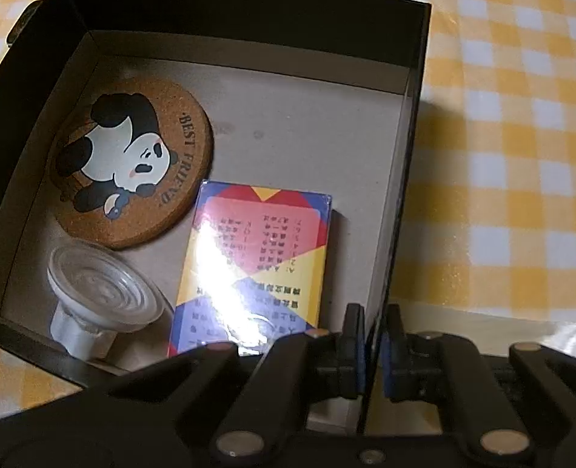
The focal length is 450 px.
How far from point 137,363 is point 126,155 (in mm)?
104

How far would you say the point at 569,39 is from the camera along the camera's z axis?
0.232 meters

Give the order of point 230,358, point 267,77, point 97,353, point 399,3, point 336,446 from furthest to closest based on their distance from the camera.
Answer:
point 267,77, point 97,353, point 399,3, point 230,358, point 336,446

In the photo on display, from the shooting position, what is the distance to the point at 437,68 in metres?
0.233

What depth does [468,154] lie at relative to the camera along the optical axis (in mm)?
215

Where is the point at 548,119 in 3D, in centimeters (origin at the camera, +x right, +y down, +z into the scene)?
(14.4, -6.4, 21.6)

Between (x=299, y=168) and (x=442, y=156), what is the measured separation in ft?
0.240

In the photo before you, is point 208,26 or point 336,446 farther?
point 208,26

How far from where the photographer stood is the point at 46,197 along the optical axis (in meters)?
0.221

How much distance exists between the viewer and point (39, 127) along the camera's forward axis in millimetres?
222

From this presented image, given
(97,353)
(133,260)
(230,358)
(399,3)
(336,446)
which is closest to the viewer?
(336,446)

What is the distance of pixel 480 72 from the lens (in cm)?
22.9

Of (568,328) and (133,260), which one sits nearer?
(568,328)

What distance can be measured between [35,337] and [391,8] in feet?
0.759

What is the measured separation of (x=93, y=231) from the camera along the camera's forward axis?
21.3cm

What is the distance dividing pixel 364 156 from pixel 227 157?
0.070m

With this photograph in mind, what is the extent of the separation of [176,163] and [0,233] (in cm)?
10.7

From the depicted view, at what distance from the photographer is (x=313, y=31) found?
201mm

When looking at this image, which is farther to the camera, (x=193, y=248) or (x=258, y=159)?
(x=258, y=159)

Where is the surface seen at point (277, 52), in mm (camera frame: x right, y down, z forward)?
(-8, -94, 221)

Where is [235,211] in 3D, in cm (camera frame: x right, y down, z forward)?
(-2.3, -0.9, 19.5)

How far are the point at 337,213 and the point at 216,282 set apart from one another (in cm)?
6.6

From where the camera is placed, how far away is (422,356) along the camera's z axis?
93 mm
